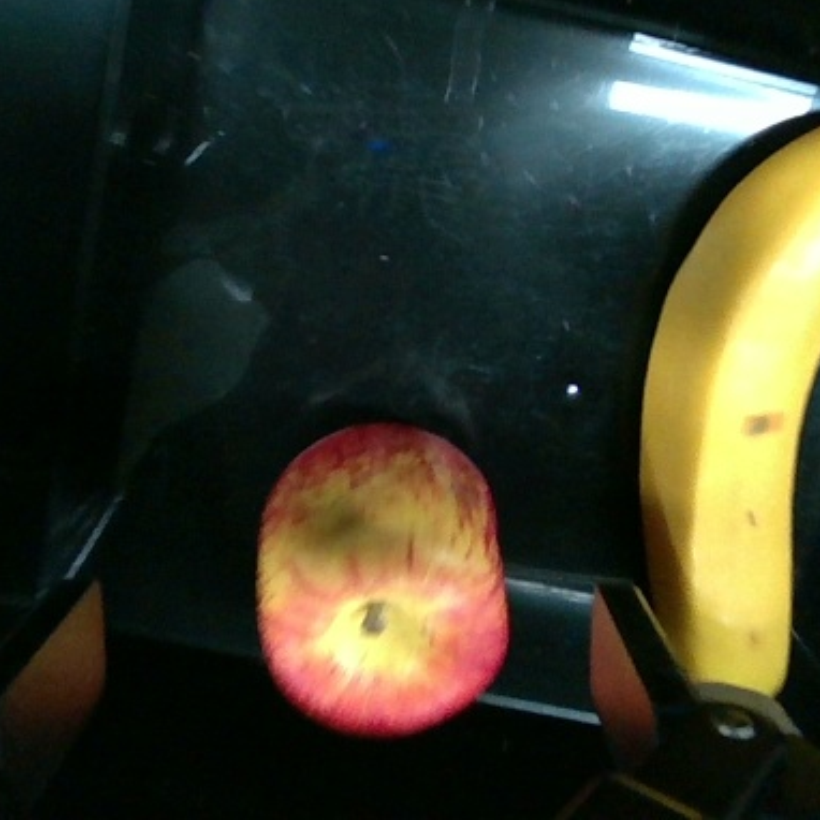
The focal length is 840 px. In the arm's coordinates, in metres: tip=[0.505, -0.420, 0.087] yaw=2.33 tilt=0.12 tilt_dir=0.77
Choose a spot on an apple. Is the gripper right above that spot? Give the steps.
Apple: pixel (385, 578)
Where the gripper would land: (354, 557)
Gap right in the image ≈ 0.007 m
Gap up in the image ≈ -0.005 m
Image right, in the arm's axes = (cos(yaw), sin(yaw)) = (cos(2.33), sin(2.33)) = (-0.688, 0.725)
Image up, in the arm's axes = (-sin(yaw), cos(yaw)) = (-0.725, -0.688)
Move = gap right × image right + gap up × image up = 0.007 × (-0.688, 0.725) + (-0.005) × (-0.725, -0.688) = (-0.001, 0.009) m
New position = tip + move = (0.505, -0.420) + (-0.001, 0.009) = (0.504, -0.411) m
Distance to move = √((-0.001)² + 0.009²) = 0.009 m
Lined up (within 0.02 m)? 0.009 < 0.02, so yes
